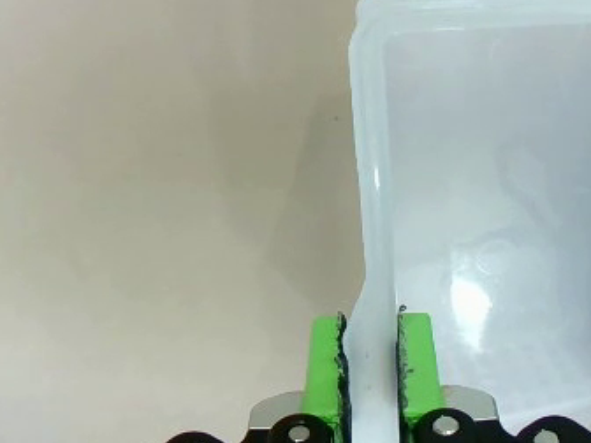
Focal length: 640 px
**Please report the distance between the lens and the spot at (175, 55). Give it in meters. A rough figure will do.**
0.22 m

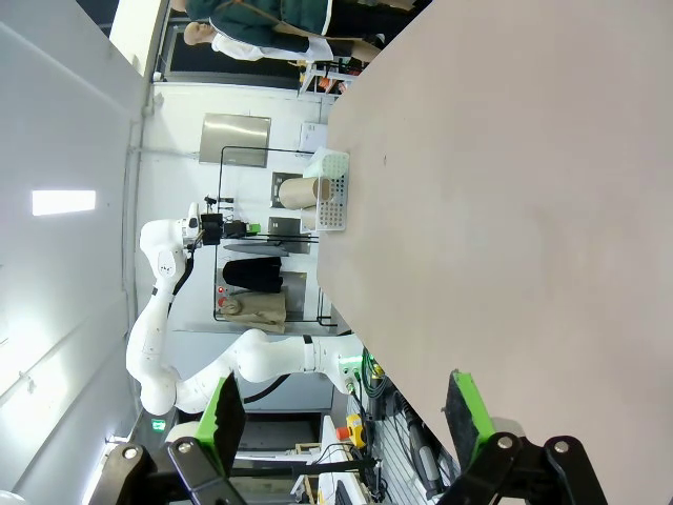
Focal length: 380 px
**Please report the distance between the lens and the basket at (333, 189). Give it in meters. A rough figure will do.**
0.87 m

